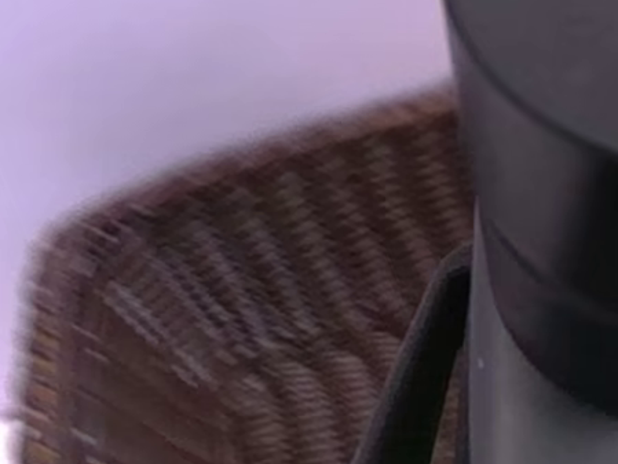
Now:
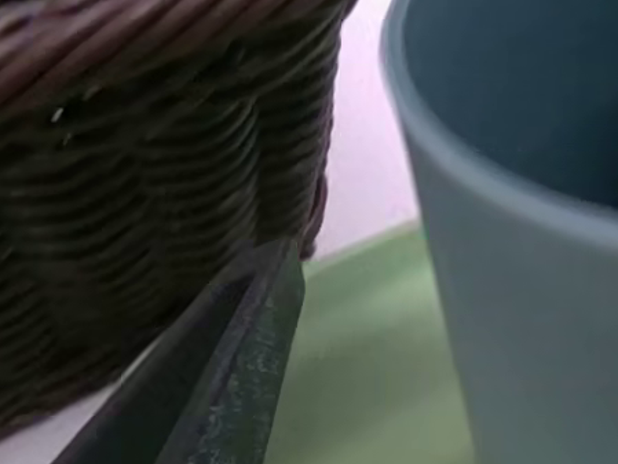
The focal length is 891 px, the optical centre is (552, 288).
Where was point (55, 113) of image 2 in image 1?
out of view
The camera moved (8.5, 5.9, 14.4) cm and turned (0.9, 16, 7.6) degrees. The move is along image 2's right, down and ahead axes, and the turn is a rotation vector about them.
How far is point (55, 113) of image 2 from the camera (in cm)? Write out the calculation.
Match in image 1: out of view, so can't triangulate
Estimated depth ≈ 12.4 cm
